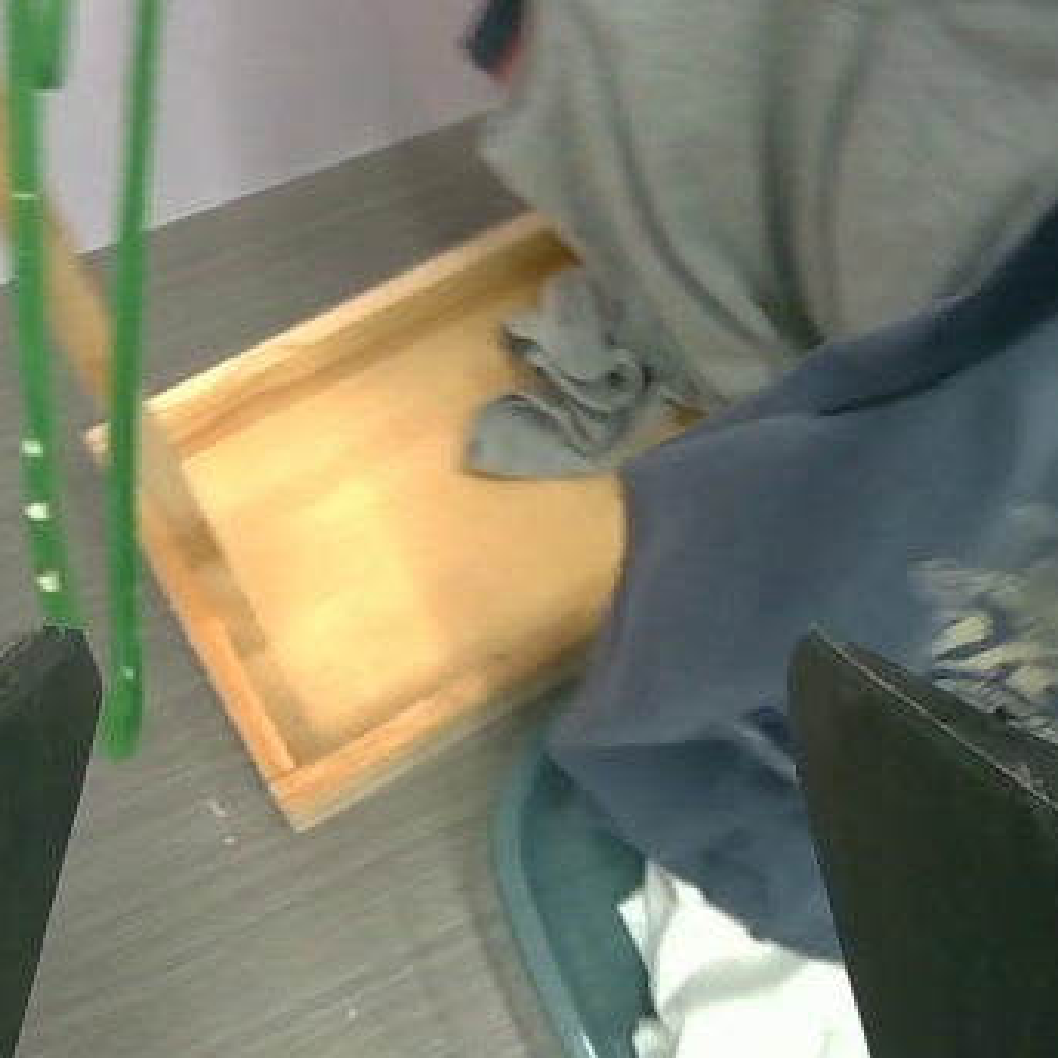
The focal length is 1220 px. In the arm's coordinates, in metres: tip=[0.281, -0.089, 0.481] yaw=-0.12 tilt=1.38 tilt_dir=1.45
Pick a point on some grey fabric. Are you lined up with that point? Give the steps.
Grey fabric: pixel (815, 75)
Spot straight below the gripper: (485, 1024)
Offset right in the image ≈ 0.135 m
Offset up in the image ≈ 0.305 m
Image right, in the arm's axes = (cos(yaw), sin(yaw)) = (cos(-0.12), sin(-0.12)) = (0.993, -0.120)
Image up, in the arm's axes = (-sin(yaw), cos(yaw)) = (0.120, 0.993)
Move = offset right × image right + offset up × image up = 0.135 × (0.993, -0.120) + 0.305 × (0.120, 0.993) = (0.171, 0.287) m
New position = tip + move = (0.281, -0.089) + (0.171, 0.287) = (0.452, 0.198) m
Distance to move = √(0.171² + 0.287²) = 0.334 m
Lined up (within 0.02 m)? 0.334 ≥ 0.02, so no
